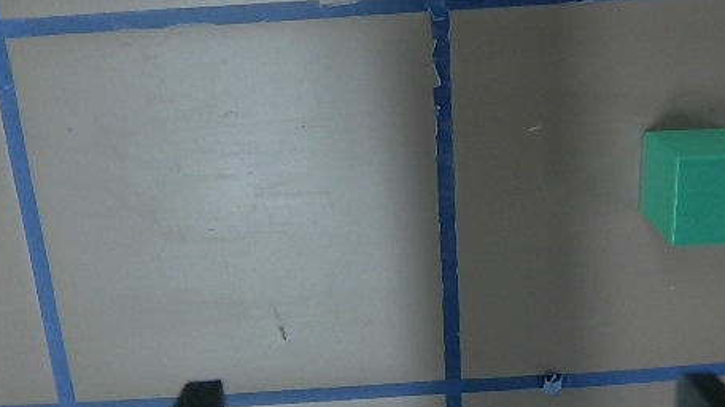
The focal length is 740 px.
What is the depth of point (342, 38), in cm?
40.0
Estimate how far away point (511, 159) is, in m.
0.420
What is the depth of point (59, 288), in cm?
43.9
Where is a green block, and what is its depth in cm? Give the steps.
Location: (701, 186)
Endpoints: (705, 129), (705, 245)
Apparent span = 245 - 129 = 116 px
True span ~ 6.4 cm
Depth = focal length * true span / apparent span = 740 * 6.4 / 116 = 40.8 cm
